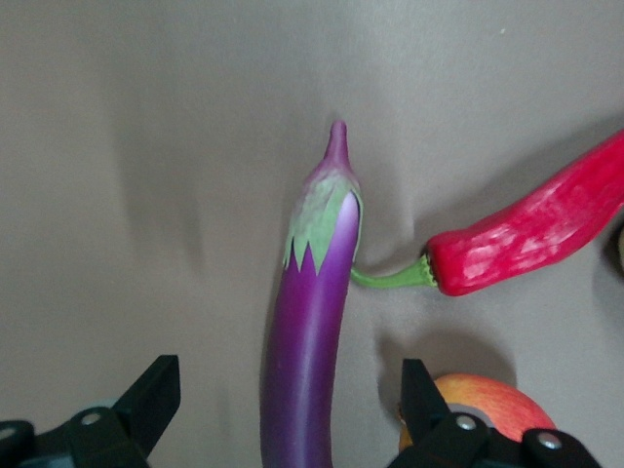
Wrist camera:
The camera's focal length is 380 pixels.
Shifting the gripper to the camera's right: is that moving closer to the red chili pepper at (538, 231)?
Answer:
Yes.
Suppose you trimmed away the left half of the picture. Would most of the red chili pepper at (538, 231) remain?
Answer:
Yes.
